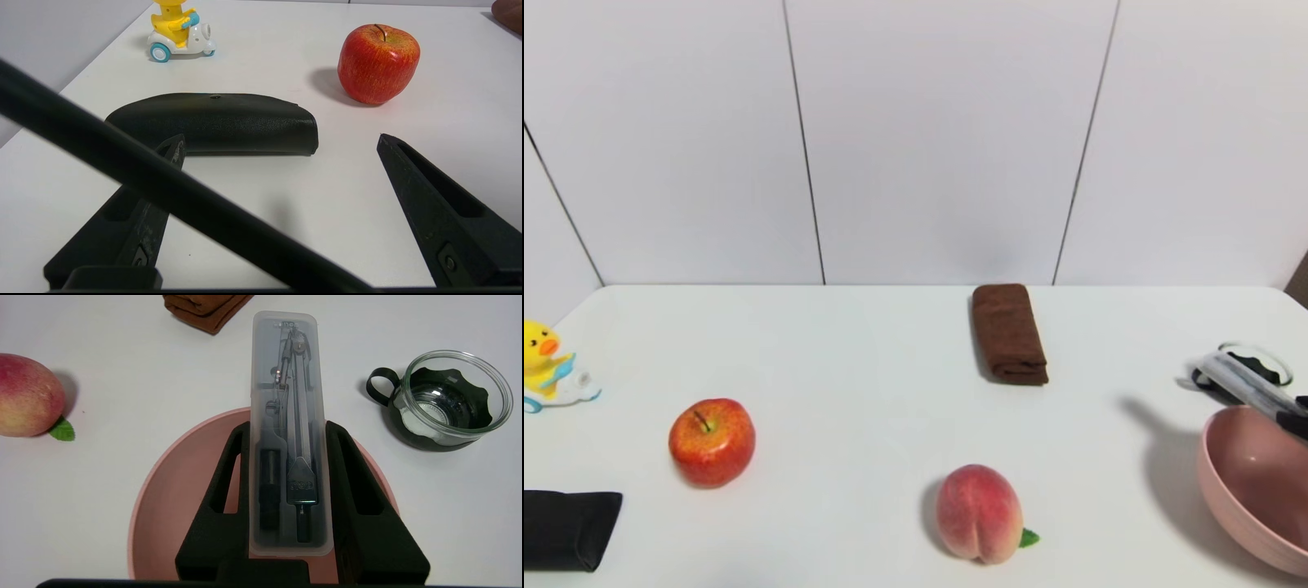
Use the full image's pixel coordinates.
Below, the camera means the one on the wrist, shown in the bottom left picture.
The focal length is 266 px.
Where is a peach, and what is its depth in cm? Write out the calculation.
Pixel: (27, 395)
Edge pixels: (37, 362), (37, 435)
Size in pixels = 435 − 362 = 73 px
Actual size ≈ 7.1 cm
Depth = focal length × actual size / size in pixels = 266 × 7.1 / 73 = 25.9 cm
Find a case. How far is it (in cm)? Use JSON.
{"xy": [287, 376], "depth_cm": 12.5}
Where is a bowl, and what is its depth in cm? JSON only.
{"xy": [163, 506], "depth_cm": 17.6}
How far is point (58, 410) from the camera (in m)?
0.263
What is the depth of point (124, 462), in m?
0.256
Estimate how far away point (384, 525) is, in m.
0.073
